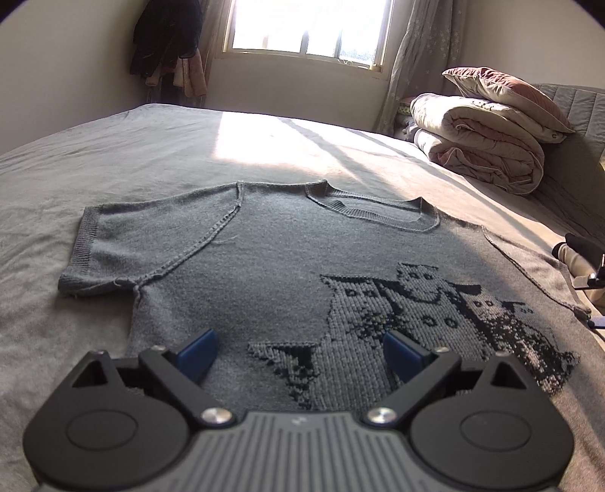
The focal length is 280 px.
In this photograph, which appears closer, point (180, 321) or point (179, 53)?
point (180, 321)

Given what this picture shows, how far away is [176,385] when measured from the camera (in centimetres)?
7.2

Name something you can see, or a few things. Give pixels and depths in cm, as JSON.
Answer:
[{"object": "grey sweater", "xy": [272, 273], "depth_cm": 20.9}, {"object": "bed", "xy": [113, 151], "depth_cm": 46.6}]

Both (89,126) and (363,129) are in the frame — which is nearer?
(89,126)

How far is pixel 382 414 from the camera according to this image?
0.197 feet

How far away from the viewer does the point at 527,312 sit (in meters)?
0.209

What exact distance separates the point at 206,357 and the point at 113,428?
8.4 cm

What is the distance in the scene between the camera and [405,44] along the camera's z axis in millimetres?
1622

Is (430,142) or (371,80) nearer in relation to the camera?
(430,142)

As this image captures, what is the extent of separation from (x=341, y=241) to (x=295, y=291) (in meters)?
0.091

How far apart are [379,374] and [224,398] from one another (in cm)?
8.1

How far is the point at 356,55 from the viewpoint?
197.4cm

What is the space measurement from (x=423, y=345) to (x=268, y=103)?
245.8 cm

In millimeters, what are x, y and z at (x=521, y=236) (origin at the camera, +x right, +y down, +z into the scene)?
(432, -57, 419)

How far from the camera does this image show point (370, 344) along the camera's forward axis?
0.522ft

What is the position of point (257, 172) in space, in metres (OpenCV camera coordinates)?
(-0.064, -0.145, 0.421)

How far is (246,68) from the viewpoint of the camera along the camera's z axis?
6.476ft

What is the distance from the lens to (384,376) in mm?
139
